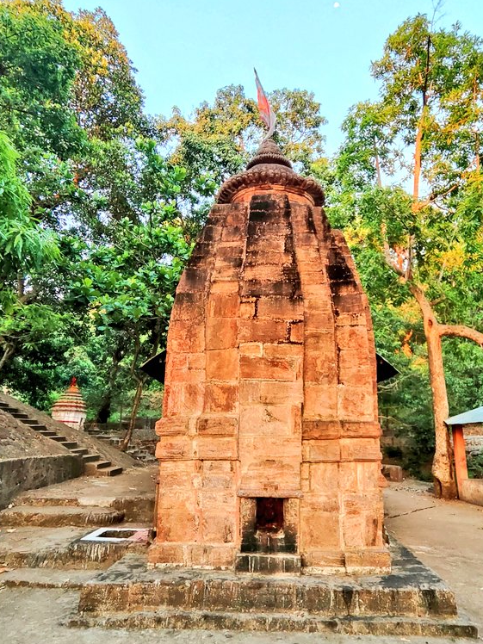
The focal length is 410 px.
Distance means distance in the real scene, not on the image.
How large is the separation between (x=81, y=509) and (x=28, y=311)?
4703 millimetres

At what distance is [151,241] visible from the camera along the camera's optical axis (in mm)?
10500

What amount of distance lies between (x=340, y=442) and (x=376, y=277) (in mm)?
9370

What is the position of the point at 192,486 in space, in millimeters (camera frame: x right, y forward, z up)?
(-490, 4117, -1670)

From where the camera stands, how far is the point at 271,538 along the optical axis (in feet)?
12.9

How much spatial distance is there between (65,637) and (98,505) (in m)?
4.17

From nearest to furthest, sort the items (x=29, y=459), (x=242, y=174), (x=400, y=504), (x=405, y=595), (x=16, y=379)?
(x=405, y=595)
(x=242, y=174)
(x=29, y=459)
(x=400, y=504)
(x=16, y=379)

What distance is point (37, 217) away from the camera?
1423 cm

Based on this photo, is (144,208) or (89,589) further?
(144,208)

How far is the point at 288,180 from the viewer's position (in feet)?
19.3

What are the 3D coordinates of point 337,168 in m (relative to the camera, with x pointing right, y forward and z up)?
(3.25, 13.64, 5.17)

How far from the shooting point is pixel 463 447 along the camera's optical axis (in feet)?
38.8

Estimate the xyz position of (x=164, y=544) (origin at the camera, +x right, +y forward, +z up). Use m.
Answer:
(-0.75, 3.95, -2.17)

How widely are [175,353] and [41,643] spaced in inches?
106

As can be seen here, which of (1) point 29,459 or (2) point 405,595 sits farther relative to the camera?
(1) point 29,459

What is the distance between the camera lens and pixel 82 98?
17.1 metres

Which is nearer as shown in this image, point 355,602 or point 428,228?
point 355,602

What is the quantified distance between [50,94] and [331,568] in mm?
15137

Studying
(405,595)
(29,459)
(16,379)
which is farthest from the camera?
(16,379)

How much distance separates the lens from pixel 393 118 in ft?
43.2

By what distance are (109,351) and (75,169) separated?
7.16 m

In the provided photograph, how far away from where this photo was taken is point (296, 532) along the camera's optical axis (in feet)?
12.9

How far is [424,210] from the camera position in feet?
39.5
